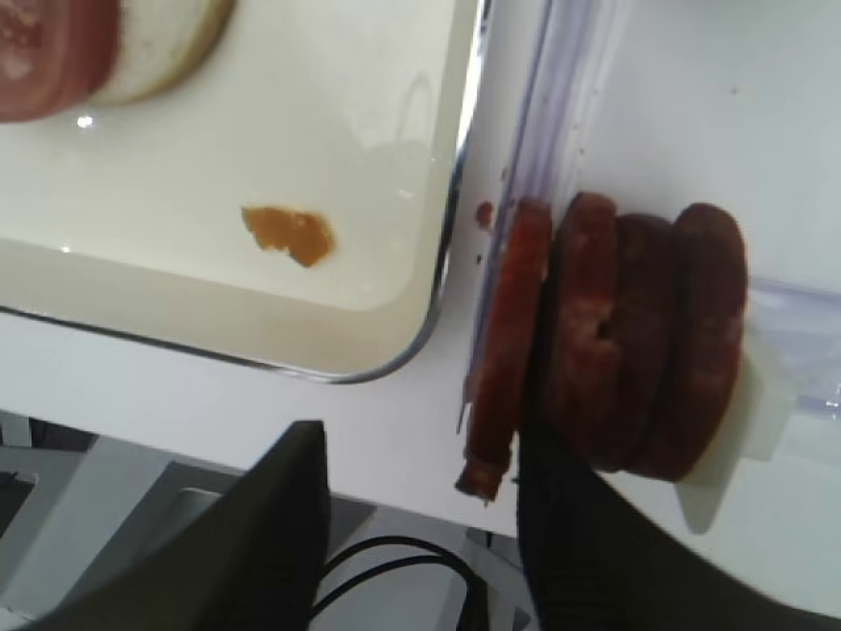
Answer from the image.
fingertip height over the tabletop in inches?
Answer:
2.9 inches.
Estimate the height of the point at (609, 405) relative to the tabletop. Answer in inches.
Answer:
2.3 inches.
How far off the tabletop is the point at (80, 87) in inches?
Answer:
0.9 inches.
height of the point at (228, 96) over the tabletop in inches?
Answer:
0.0 inches.
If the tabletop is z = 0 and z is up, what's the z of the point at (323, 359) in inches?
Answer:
0.8 inches.
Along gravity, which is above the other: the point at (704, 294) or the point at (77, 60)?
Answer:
The point at (704, 294).
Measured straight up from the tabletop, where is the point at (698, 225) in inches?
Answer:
1.4 inches.
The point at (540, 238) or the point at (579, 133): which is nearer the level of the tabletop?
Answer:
The point at (579, 133).
